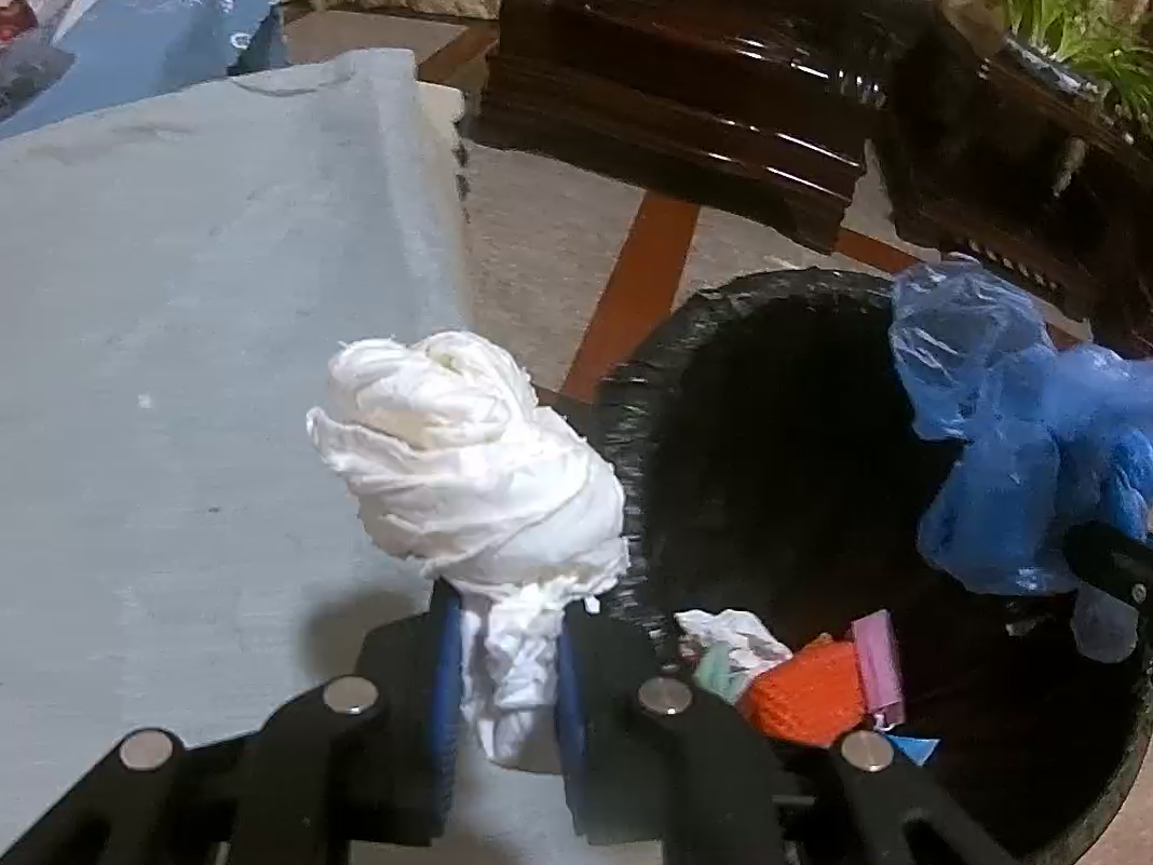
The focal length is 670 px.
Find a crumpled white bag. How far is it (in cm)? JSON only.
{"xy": [469, 458], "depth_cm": 10.1}
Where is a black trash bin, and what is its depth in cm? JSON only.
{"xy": [652, 372], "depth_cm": 28.6}
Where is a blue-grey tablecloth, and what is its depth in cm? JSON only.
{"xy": [91, 307], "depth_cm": 32.9}
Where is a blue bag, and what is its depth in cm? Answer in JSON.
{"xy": [1030, 436], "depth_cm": 13.6}
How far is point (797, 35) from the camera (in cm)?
118.2
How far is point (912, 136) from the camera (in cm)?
133.8
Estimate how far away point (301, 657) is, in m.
0.23
